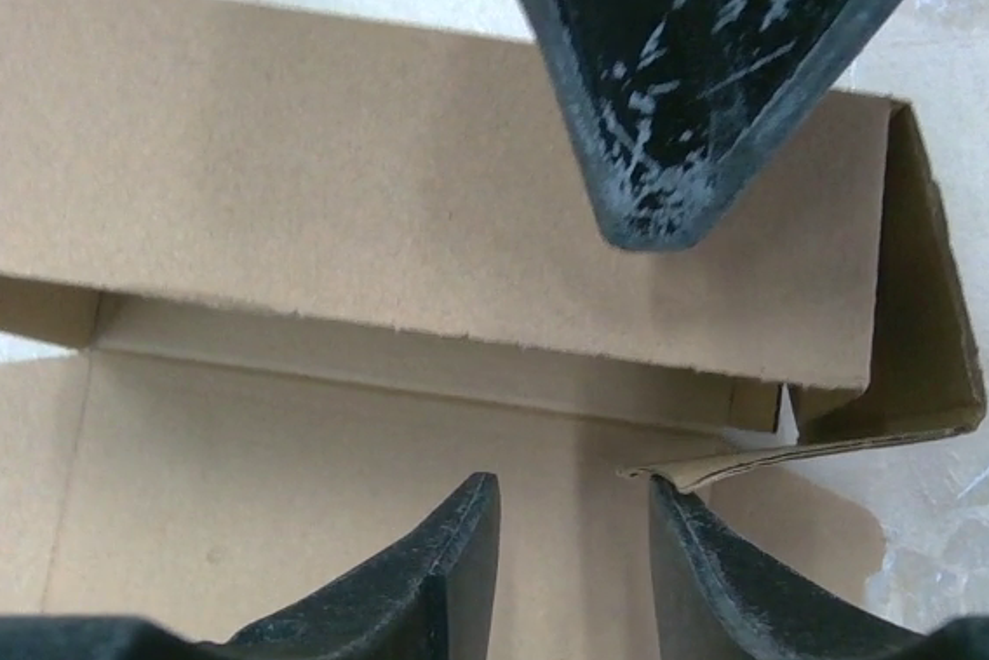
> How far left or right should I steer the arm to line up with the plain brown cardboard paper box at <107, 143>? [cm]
left 7.0 cm
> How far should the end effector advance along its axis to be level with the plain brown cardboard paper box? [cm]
2.0 cm
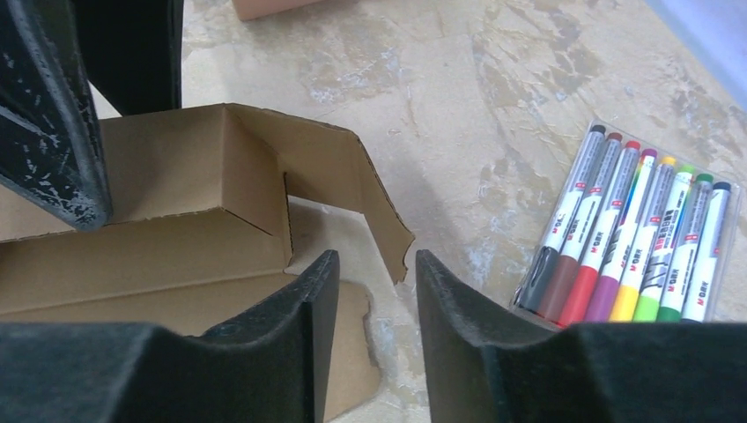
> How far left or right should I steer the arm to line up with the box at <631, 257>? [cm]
right 14.9 cm
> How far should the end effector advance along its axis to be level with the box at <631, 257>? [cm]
3.9 cm
